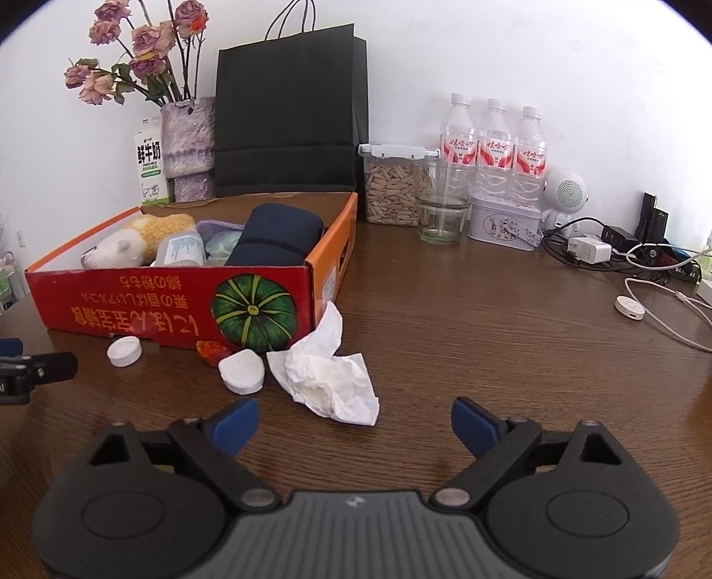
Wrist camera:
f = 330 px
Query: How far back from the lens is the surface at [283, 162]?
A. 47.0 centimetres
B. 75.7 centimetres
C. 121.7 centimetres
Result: A
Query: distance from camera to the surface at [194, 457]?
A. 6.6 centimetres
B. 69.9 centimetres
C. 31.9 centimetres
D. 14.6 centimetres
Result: A
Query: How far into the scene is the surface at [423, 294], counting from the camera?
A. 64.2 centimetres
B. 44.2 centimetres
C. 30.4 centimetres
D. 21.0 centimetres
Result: C
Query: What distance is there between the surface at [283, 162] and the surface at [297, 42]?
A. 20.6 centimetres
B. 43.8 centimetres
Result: A
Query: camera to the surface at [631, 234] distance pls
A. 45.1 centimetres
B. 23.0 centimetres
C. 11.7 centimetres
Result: A
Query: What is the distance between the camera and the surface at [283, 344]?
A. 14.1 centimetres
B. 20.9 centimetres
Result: B
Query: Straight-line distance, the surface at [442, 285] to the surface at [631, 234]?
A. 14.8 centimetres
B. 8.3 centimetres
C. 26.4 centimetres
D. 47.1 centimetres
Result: D
